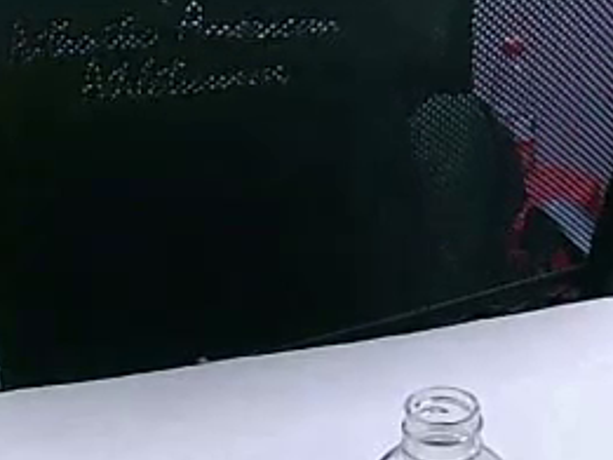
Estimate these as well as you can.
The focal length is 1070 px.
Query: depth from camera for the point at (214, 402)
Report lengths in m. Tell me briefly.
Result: The point at (214, 402) lies at roughly 0.548 m from the camera.
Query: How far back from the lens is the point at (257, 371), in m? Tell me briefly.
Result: The distance from the camera to the point at (257, 371) is 0.569 m.
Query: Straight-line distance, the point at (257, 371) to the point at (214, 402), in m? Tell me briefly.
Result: Going straight from the point at (257, 371) to the point at (214, 402) covers 0.033 m.
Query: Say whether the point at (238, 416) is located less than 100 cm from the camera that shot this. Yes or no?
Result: Yes.
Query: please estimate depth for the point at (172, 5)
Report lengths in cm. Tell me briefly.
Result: Looking through the camera, the point at (172, 5) is about 61.2 cm away.
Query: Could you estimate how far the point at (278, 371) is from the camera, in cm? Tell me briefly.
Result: The z-distance from the camera to the point at (278, 371) is 57.1 cm.
